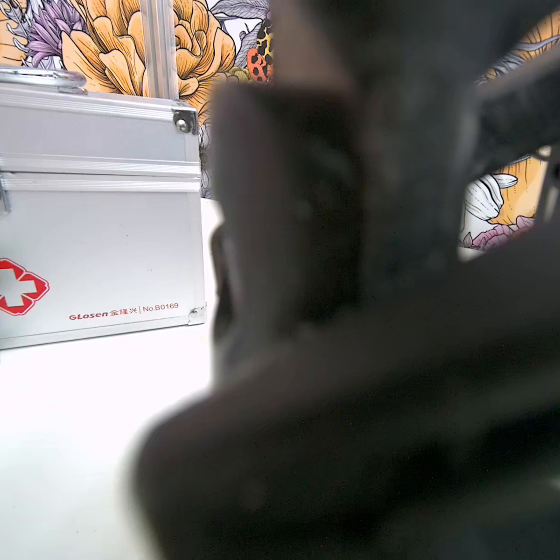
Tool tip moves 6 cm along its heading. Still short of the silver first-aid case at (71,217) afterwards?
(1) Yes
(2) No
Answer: (1) Yes
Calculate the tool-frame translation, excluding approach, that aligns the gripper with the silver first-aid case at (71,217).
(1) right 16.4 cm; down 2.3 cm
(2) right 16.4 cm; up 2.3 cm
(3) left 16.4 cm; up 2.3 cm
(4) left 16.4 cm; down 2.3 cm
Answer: (3) left 16.4 cm; up 2.3 cm
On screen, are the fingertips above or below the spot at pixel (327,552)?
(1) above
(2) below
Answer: (1) above
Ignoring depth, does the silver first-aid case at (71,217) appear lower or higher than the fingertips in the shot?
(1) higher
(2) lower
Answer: (1) higher
